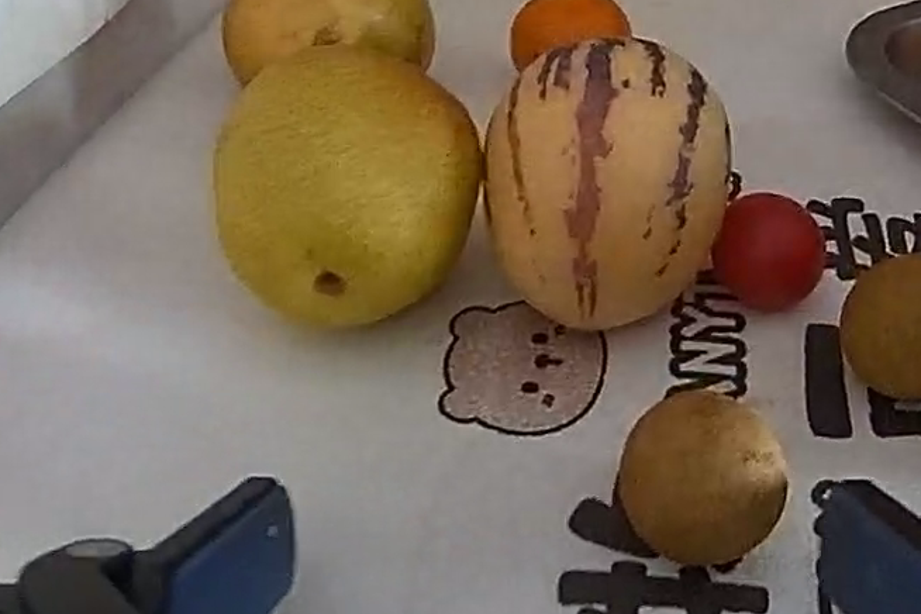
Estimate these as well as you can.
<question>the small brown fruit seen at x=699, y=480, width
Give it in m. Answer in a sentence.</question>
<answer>The real-world width of the small brown fruit seen at x=699, y=480 is close to 0.027 m.</answer>
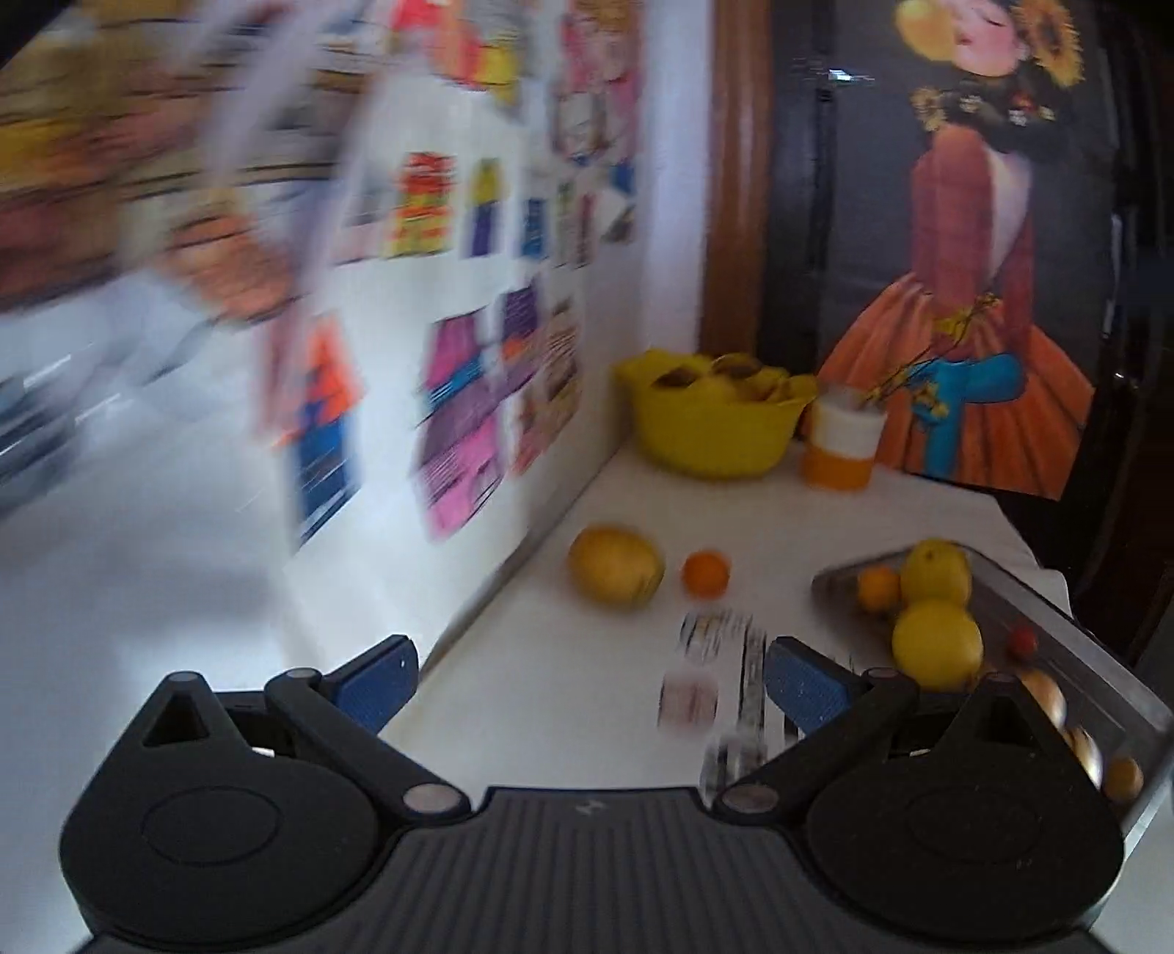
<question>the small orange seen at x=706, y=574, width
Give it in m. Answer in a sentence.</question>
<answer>The real-world width of the small orange seen at x=706, y=574 is close to 0.034 m.</answer>
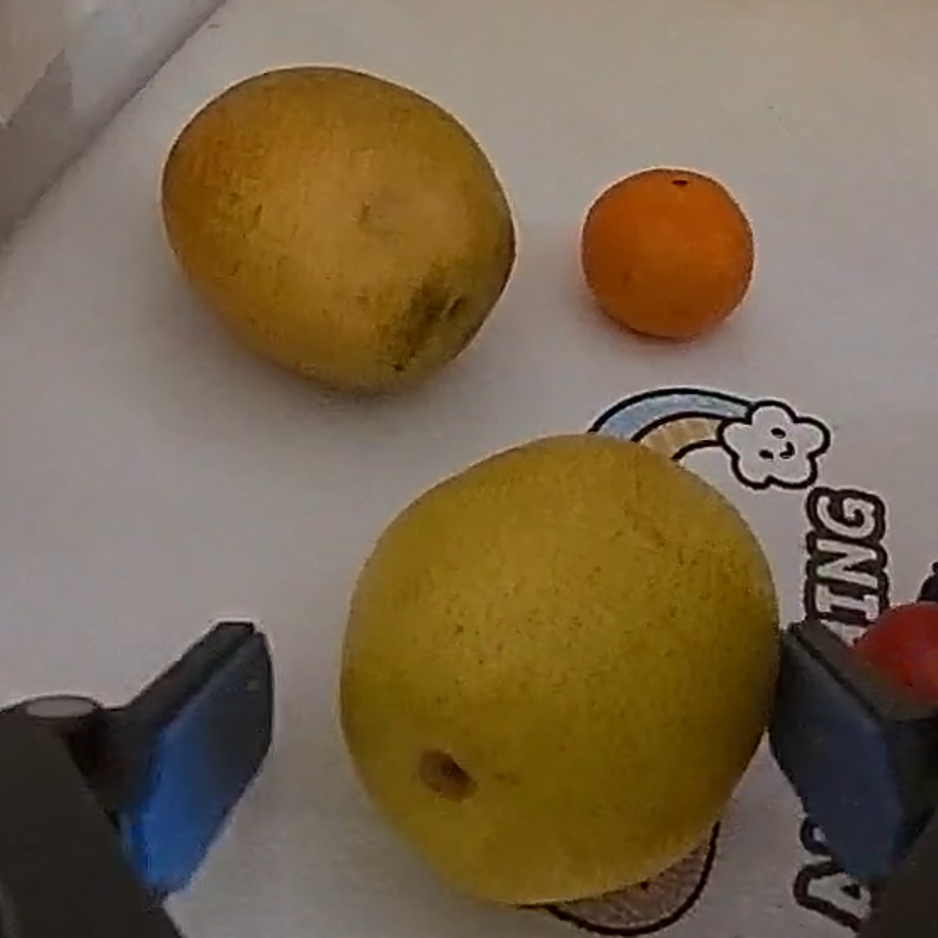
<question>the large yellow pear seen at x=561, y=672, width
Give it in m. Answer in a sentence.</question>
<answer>The real-world width of the large yellow pear seen at x=561, y=672 is close to 0.049 m.</answer>
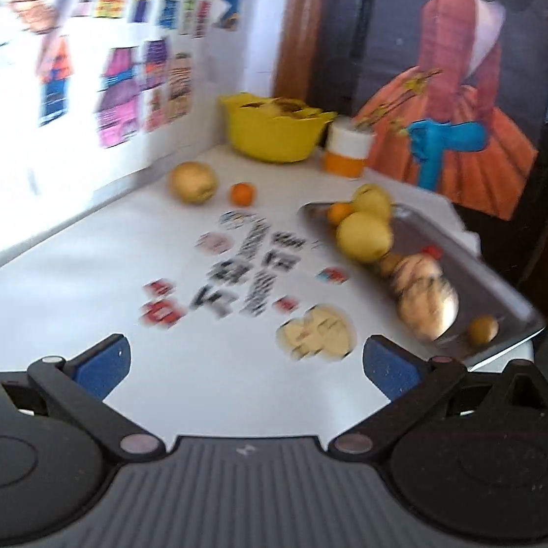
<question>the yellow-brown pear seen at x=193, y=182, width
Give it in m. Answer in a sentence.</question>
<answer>The real-world width of the yellow-brown pear seen at x=193, y=182 is close to 0.063 m.</answer>
